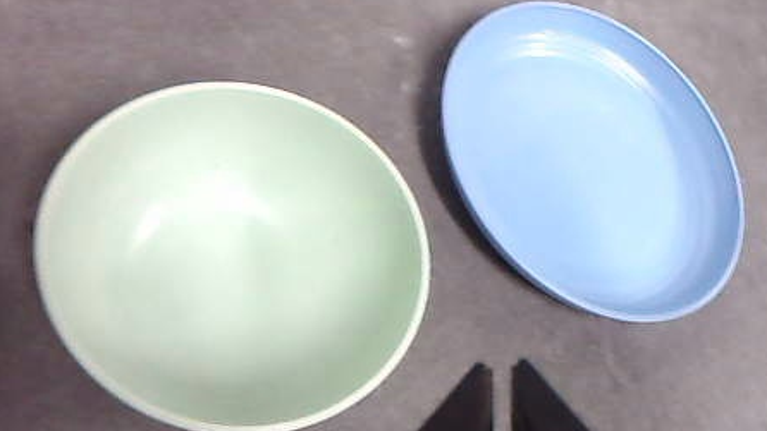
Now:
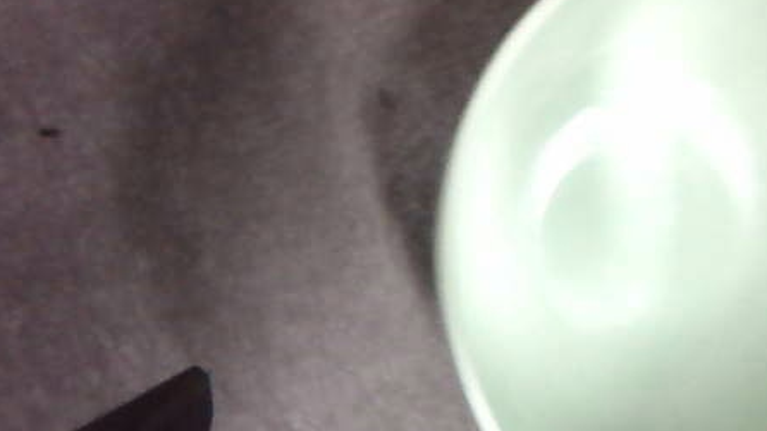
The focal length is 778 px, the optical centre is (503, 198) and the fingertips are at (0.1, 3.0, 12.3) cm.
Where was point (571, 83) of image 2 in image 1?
[140, 183]
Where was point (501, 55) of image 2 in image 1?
[66, 159]
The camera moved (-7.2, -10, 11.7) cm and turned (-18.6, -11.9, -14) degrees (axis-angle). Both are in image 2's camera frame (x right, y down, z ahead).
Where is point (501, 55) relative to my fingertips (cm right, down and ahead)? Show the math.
In image 1: (66, 159)
Lens distortion: small
Without the rotation = (66, 159) rotated by (18.6, 11.9, 14) degrees = (283, -180)
Shift in y = -180 − 55 = -235 px
Pixels from centre = -180 − 198 = -378 px
Depth = (focal length × move down − pixels from centre × move ahead) / shift = (778 × (-10) − (-378) × 11.7) / (-235) = (-7780 − (-4422.6)) / (-235) = -3357.4 / (-235) = 14.3 cm
Right of the camera = (x − centre x) × depth / focal length = (501 − 503) × 14.3 / 778 = 0.0 cm
Down from the camera = (y − centre y) × depth / focal length = (55 − 198) × 14.3 / 778 = -2.6 cm
Offset = (right, down, depth) − fingertips = (0.0, -2.6, 14.3) − (0.1, 3.0, 12.3) = (-0.1, -5.6, 2.0) cm
Between the fingers? no
